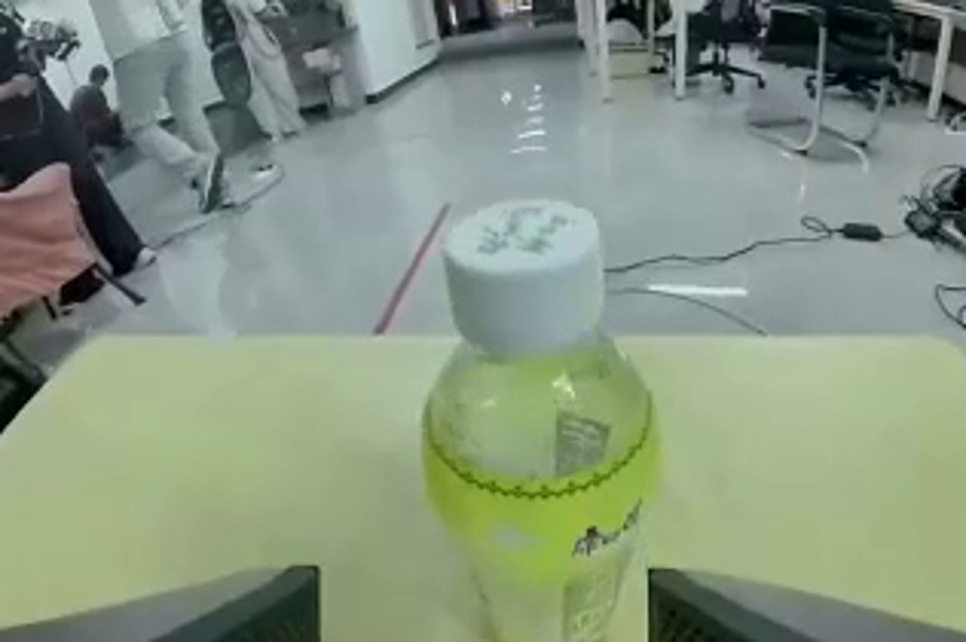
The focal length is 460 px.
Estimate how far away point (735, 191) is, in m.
1.511
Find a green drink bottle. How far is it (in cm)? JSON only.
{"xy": [539, 438], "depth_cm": 9.1}
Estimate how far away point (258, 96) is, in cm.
298.2
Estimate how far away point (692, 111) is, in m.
2.348
